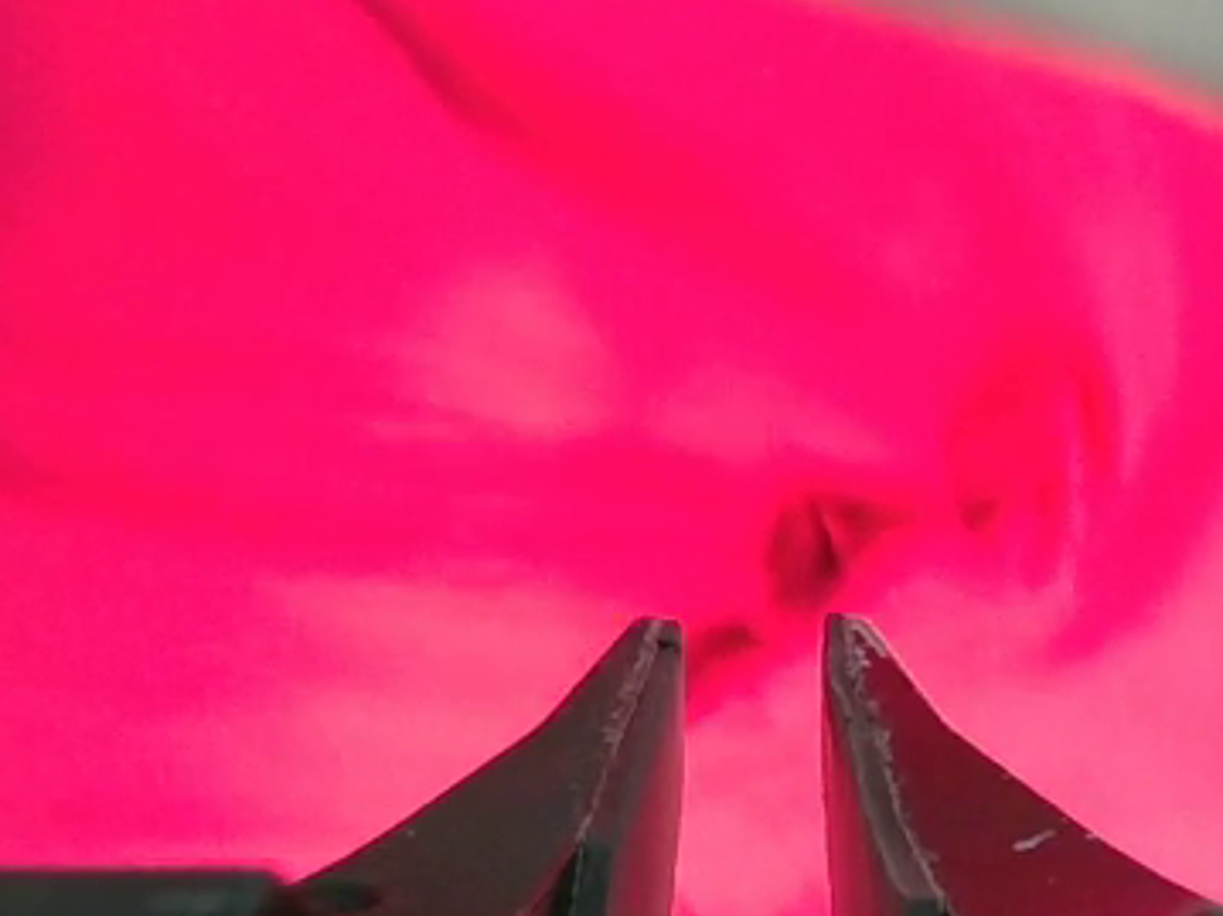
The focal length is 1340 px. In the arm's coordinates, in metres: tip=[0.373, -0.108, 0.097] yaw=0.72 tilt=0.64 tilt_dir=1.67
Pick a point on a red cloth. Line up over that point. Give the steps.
Red cloth: at (219, 308)
Where the gripper would land: (562, 443)
Offset right in the image ≈ -0.049 m
Offset up in the image ≈ 0.027 m
Image right, in the arm's axes = (cos(yaw), sin(yaw)) = (cos(0.72), sin(0.72)) = (0.752, 0.659)
Image up, in the arm's axes = (-sin(yaw), cos(yaw)) = (-0.659, 0.752)
Move = offset right · image right + offset up · image up = -0.049 · (0.752, 0.659) + 0.027 · (-0.659, 0.752) = (-0.055, -0.012) m
New position = tip + move = (0.373, -0.108) + (-0.055, -0.012) = (0.318, -0.120) m
Length of the move = √((-0.055)² + (-0.012)²) = 0.056 m
Lined up already (within 0.02 m)? 0.056 ≥ 0.02, so no
